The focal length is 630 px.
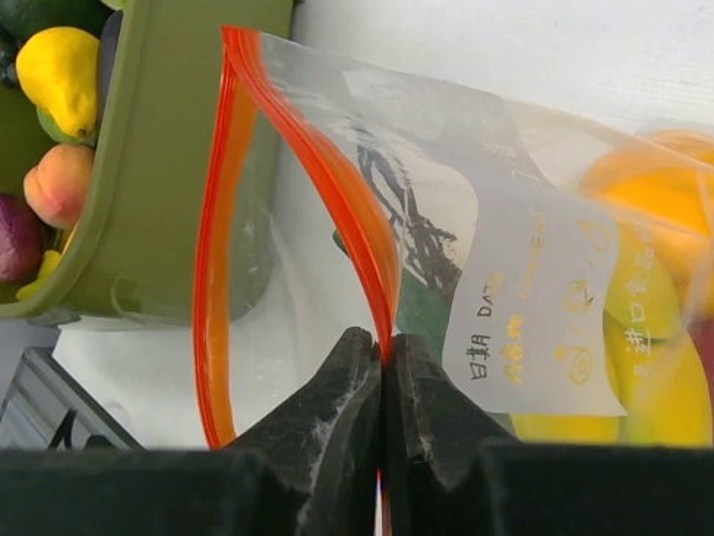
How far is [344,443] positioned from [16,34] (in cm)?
57.7

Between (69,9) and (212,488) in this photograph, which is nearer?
(212,488)

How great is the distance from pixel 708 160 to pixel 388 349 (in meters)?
0.207

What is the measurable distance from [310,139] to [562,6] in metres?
0.317

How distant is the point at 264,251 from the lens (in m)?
0.474

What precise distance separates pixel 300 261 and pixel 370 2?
0.221 metres

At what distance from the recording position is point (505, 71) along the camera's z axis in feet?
1.347

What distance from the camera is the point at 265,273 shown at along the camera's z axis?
469mm

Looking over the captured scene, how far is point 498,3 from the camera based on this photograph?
426 millimetres

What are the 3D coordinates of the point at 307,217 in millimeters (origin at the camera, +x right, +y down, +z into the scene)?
(-35, -37, 472)

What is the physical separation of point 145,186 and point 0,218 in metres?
0.193

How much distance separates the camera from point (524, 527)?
33mm

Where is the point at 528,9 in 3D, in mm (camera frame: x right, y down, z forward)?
(114, -171, 410)

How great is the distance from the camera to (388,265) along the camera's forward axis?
0.444ft

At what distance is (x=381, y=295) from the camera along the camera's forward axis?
13.0 cm

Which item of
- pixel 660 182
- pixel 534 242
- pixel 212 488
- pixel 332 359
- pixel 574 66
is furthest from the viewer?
pixel 574 66

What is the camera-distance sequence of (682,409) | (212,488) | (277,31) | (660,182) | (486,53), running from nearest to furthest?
1. (212,488)
2. (682,409)
3. (660,182)
4. (486,53)
5. (277,31)

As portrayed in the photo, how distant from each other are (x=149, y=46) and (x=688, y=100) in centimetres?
32.3

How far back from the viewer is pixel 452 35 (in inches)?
17.58

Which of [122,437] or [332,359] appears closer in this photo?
[332,359]

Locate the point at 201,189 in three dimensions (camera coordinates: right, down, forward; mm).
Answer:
(-107, -54, 446)

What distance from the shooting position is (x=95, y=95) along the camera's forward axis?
1.651 feet
